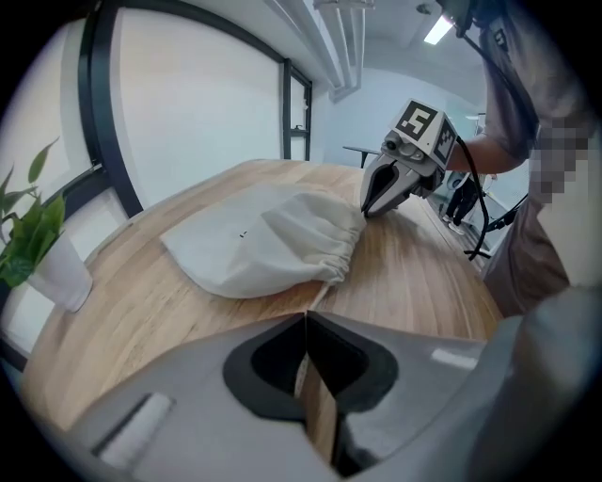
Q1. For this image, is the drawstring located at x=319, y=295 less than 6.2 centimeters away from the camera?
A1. No.

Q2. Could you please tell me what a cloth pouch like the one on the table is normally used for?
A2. Storing or carrying items

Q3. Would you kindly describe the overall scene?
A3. A pale fabric pouch lies on a wooden table, with gripper jaws in the foreground and a second gripper marked with black-and-white patterns near the pouch. A potted plant stands on the left by large windows with black frames. A person is partly visible on the right.

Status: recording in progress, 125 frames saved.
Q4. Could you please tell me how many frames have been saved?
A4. 125 frames

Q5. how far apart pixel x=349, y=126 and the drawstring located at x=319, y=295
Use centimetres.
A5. 277.1 centimeters.

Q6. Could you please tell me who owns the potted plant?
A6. I'm sorry, but the photo can't show who owns the plant.

